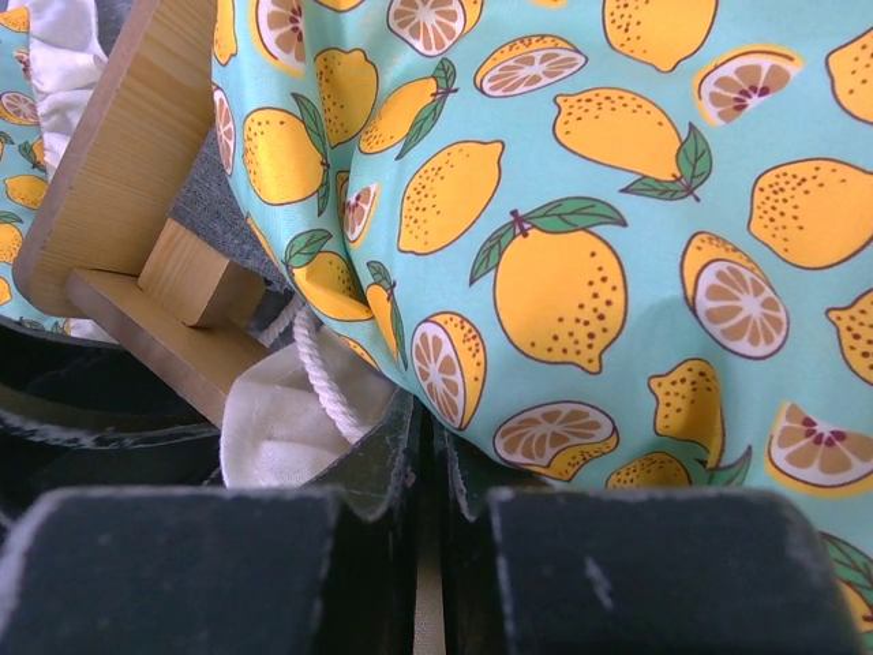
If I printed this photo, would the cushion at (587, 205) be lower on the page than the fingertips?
No

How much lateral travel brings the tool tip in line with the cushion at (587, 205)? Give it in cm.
Right 2.8cm

